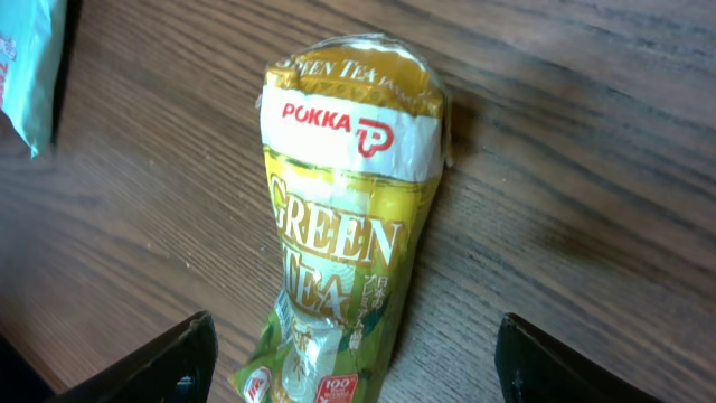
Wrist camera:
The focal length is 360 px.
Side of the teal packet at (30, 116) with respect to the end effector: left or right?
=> left
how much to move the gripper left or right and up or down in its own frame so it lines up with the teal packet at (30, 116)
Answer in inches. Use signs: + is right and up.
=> -7.7, 1.1
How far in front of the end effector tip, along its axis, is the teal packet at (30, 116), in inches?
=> 5.6
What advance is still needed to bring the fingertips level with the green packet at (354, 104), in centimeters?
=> 1.6
